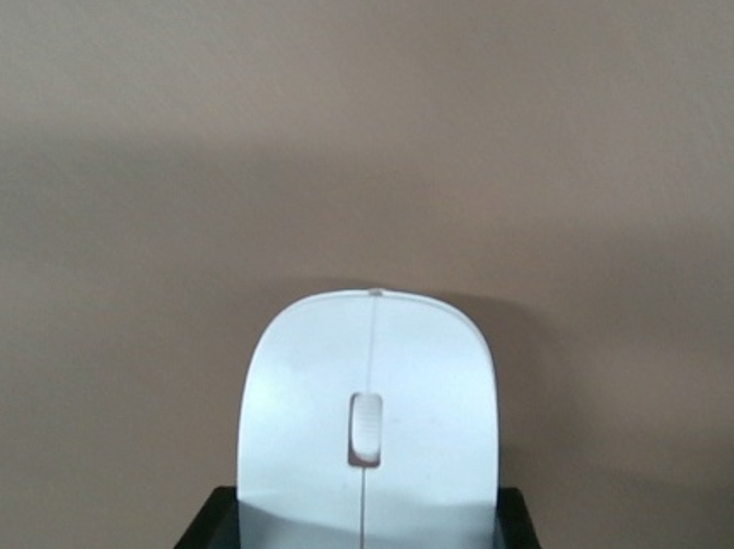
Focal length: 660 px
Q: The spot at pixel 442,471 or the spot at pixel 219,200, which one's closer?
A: the spot at pixel 442,471
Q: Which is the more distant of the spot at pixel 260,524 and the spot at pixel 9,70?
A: the spot at pixel 9,70
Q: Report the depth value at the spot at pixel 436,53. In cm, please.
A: 15.9 centimeters
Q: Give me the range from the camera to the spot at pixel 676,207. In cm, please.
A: 15.5 centimeters
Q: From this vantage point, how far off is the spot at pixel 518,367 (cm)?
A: 16.7 centimeters
